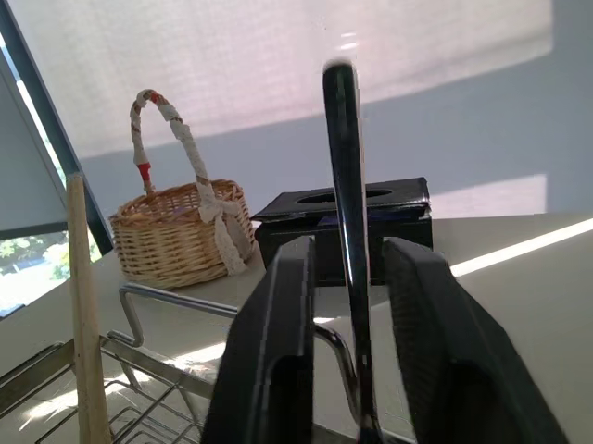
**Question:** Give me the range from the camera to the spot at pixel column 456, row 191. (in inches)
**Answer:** 30.3in

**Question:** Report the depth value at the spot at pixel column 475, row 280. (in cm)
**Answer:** 39.3cm

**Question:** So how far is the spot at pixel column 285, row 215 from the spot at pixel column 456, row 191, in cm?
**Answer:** 49.4cm

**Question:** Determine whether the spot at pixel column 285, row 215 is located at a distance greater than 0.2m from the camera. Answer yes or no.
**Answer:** yes

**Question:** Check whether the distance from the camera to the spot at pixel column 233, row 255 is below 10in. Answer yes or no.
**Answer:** no

